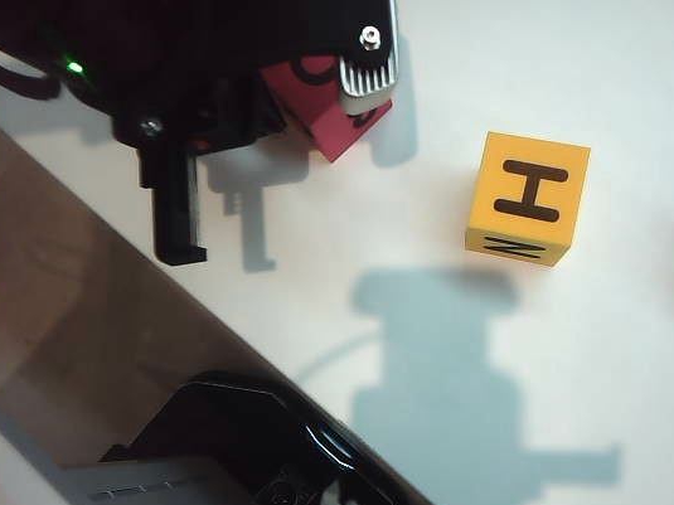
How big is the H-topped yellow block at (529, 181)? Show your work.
True size ~ 6.1 cm
Edges: (515, 257), (538, 140)
Apparent size = sqrt((538 - 515)**2 + (257 - 140)**2) = 119 px
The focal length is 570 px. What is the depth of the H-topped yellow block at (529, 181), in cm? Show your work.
Distance = focal length * true size / apparent size = 570 * 6.1 / 119 = 29.2 cm
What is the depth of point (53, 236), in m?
1.171
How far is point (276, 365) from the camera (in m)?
0.321
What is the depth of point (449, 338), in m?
0.315
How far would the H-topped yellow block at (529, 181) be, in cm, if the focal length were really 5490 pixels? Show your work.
Distance = focal length * true size / apparent size = 5490 * 6.1 / 119 = 281.4 cm
